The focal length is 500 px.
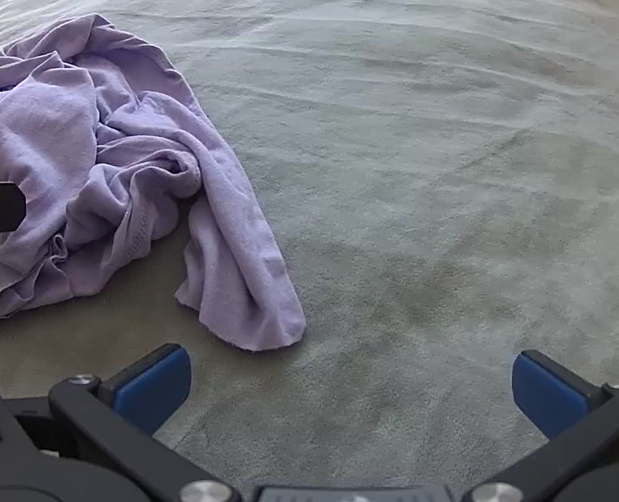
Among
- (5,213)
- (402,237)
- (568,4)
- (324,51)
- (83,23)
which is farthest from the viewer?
(568,4)

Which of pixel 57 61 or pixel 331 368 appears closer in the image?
pixel 331 368

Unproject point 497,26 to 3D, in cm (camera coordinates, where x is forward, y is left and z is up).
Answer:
(37.6, -15.9, 19.4)

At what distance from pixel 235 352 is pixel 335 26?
0.29 m

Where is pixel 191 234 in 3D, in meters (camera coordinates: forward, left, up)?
(0.210, 0.051, 0.007)

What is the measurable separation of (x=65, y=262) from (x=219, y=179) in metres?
0.08

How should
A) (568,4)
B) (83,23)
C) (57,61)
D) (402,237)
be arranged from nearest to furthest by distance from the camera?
(402,237)
(57,61)
(83,23)
(568,4)

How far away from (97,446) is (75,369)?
0.13m

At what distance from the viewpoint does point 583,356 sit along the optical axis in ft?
0.59

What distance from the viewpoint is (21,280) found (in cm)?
18.6

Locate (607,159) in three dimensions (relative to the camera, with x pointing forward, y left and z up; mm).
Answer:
(266, -184, 56)

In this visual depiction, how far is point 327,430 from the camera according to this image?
6.51 inches

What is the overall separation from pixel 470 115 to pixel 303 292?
168 millimetres

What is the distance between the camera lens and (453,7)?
0.40 metres

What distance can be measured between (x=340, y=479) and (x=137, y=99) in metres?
0.25

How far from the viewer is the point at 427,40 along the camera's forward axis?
1.161 feet

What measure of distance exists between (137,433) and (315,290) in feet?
0.44

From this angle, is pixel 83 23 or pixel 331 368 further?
pixel 83 23

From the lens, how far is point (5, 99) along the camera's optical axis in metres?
0.21

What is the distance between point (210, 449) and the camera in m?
0.16

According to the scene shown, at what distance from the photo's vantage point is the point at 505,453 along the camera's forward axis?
0.15 meters

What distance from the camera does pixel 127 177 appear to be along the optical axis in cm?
20.3

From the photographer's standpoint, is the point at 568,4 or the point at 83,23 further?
the point at 568,4
